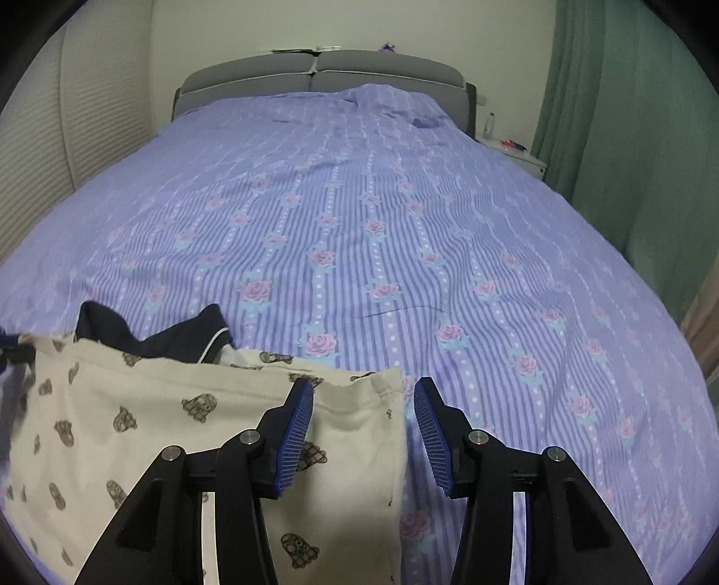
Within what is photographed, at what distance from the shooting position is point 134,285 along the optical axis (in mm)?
200

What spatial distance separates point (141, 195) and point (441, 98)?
59.27 inches

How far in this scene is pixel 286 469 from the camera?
0.070 m

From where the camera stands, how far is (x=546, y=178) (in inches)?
53.94

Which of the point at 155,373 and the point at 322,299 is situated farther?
the point at 322,299

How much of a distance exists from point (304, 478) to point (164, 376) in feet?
0.345

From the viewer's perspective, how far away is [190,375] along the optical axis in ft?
0.462

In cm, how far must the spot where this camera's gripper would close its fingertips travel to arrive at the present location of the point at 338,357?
5.3

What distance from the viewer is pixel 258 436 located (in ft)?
0.242

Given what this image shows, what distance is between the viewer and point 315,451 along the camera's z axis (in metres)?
0.130

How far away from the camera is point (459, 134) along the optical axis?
0.858m

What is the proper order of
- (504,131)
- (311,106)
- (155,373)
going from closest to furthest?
1. (155,373)
2. (311,106)
3. (504,131)

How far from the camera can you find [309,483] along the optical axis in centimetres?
11.9

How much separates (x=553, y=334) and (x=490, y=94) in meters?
1.962

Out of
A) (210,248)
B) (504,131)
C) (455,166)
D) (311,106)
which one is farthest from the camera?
(504,131)

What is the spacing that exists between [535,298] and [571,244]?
20.8 cm

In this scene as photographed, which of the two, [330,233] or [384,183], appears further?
[384,183]

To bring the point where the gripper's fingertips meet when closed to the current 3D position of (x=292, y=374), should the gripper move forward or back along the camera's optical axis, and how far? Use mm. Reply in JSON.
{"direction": "forward", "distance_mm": 22}

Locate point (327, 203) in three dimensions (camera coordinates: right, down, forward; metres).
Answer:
(-0.042, -0.129, 0.318)

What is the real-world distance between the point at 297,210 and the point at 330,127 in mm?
549

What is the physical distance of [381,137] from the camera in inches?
23.66

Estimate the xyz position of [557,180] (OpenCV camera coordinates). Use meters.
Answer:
(1.179, -0.784, 1.236)

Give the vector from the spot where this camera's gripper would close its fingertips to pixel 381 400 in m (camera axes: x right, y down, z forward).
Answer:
(0.009, 0.014, 0.022)

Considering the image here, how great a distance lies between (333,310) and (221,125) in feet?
3.494

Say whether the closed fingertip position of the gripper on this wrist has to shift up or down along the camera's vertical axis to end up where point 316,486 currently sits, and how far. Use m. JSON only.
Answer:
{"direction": "down", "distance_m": 0.052}

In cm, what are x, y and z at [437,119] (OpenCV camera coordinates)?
(30.2, -76.8, 90.3)

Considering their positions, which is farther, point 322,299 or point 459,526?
point 322,299
